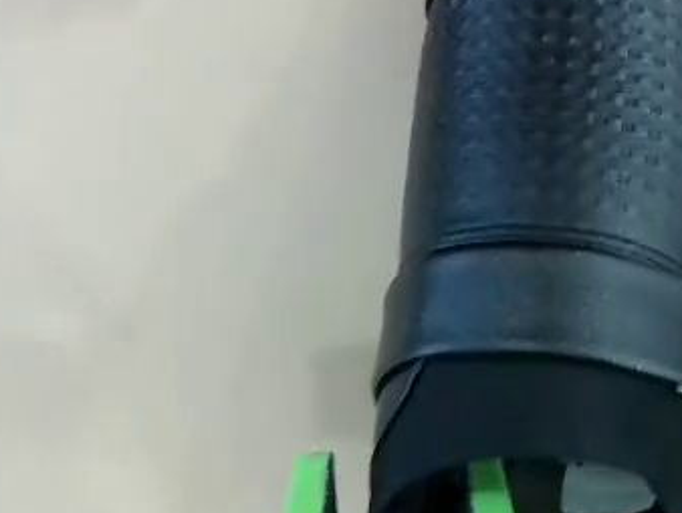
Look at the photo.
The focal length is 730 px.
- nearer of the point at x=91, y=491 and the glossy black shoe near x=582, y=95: The glossy black shoe near x=582, y=95
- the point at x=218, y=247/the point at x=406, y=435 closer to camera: The point at x=406, y=435
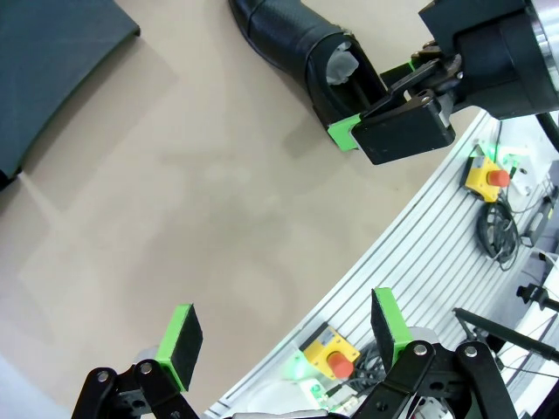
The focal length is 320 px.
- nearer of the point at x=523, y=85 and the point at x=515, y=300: The point at x=523, y=85
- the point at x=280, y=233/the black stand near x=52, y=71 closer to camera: The black stand near x=52, y=71
